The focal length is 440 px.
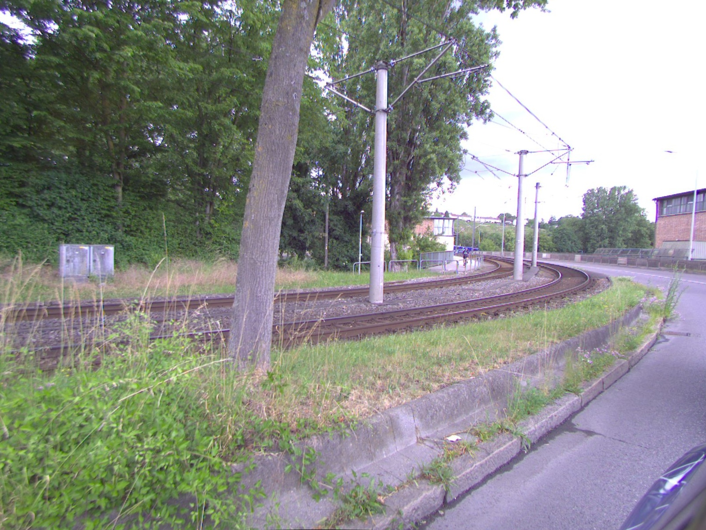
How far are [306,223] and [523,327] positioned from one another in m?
21.8

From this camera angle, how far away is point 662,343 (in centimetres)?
858

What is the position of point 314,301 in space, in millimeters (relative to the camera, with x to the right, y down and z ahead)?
(-1044, 941, 11715)

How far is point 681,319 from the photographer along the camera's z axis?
11.9 m

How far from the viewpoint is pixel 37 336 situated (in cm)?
651

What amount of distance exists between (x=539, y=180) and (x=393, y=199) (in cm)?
1546

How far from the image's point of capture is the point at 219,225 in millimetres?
19031

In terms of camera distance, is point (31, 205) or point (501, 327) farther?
point (31, 205)

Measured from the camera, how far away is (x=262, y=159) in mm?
3520

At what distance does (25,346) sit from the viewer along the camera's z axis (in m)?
6.11

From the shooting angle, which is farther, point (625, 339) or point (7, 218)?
point (7, 218)

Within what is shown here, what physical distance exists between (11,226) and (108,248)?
10.1 feet

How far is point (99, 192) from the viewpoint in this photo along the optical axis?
15.2 metres

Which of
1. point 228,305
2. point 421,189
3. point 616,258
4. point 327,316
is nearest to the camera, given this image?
point 327,316

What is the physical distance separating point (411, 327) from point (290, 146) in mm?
5610

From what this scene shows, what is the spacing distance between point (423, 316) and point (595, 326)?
13.1 feet

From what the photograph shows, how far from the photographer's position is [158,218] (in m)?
17.4

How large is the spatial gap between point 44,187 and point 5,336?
37.4 ft

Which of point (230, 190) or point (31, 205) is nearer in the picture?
point (31, 205)

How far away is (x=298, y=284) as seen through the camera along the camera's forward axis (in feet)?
54.6

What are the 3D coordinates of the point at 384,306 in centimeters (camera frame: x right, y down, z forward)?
(83, 108, 1193)

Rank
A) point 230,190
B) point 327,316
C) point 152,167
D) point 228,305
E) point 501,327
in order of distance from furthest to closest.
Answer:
point 230,190, point 152,167, point 228,305, point 327,316, point 501,327

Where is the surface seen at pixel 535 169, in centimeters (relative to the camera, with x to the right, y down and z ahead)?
(934, -471, 2318)
